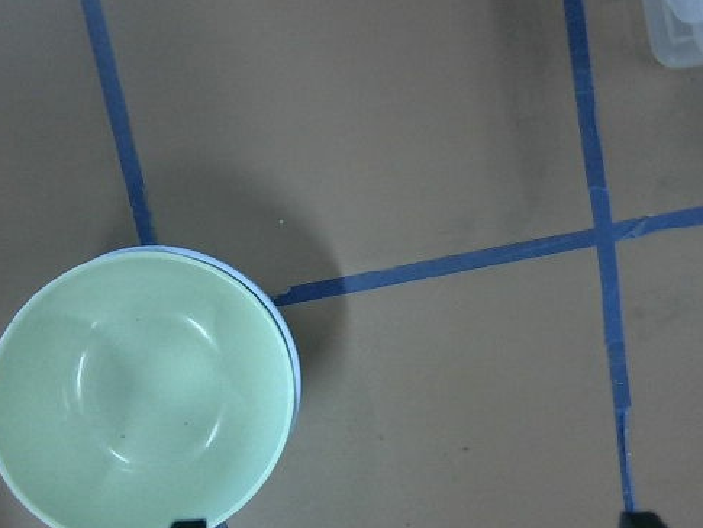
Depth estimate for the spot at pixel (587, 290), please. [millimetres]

It's 377 millimetres away.

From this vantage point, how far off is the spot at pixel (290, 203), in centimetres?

Around 37.3 centimetres.

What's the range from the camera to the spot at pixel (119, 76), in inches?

About 14.3 inches from the camera.

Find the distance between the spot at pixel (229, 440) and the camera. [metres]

Maybe 0.366 metres.

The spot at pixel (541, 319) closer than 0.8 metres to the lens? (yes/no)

yes

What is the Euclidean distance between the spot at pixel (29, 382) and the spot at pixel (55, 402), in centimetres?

Straight line: 2.4 centimetres.

